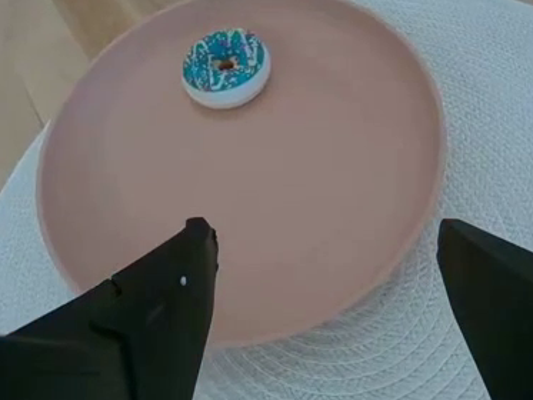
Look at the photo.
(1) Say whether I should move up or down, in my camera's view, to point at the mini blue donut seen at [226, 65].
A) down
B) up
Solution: B)
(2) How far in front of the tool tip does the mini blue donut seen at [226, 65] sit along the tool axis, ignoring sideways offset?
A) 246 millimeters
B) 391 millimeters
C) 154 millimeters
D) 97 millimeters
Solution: C)
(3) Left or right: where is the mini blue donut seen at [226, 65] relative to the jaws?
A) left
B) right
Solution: A)
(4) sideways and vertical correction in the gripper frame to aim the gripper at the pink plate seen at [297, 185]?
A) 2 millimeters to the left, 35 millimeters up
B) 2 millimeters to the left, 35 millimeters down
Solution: B)
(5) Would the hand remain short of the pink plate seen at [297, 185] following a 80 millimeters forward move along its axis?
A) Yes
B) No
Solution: A)
